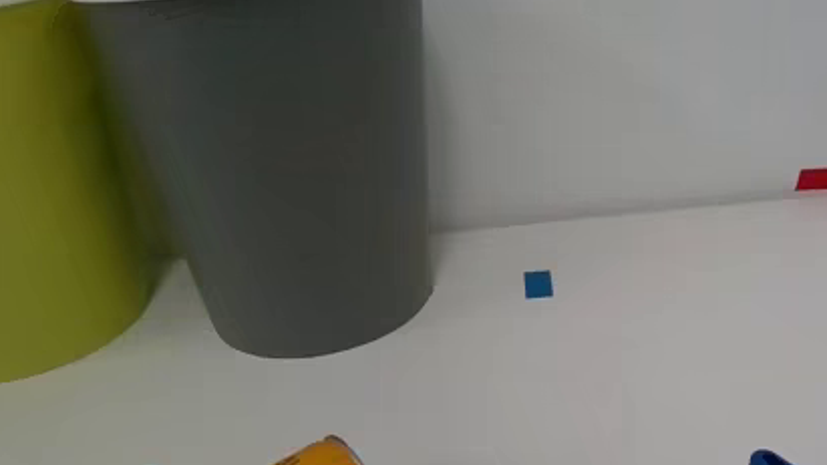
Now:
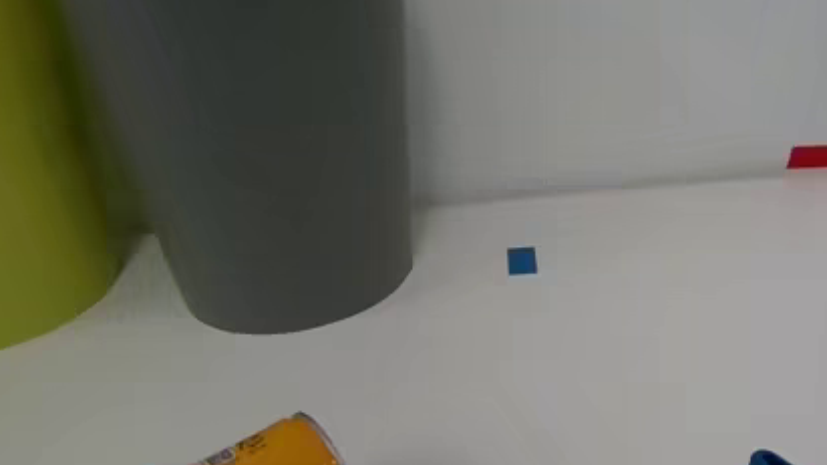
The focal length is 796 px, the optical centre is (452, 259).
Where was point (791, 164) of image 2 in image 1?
[799, 186]
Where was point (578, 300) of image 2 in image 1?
[593, 323]
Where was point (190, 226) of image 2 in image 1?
[220, 256]
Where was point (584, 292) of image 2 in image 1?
[598, 315]
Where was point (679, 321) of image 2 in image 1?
[690, 342]
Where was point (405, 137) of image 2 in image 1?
[424, 168]
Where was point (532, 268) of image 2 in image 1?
[547, 291]
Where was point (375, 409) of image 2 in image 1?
[400, 431]
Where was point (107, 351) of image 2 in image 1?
[140, 375]
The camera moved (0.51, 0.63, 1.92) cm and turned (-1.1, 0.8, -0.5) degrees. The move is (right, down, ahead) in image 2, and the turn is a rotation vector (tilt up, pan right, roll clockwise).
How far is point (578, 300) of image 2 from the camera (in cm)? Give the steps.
Same point in image 1: (593, 323)
Lens distortion: small
Without the rotation = (593, 323) rotated by (1.1, -0.8, 0.5) degrees = (581, 309)
Parallax in y = 309 − 300 = 9 px, too small to triangulate
Depth by eye ≈ 48.7 cm
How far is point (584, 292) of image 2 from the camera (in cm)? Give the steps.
Same point in image 1: (598, 315)
Lens distortion: small
Without the rotation = (598, 315) rotated by (1.1, -0.8, 0.5) degrees = (586, 301)
Parallax in y = 301 − 292 = 9 px, too small to triangulate
Depth by eye ≈ 49.4 cm
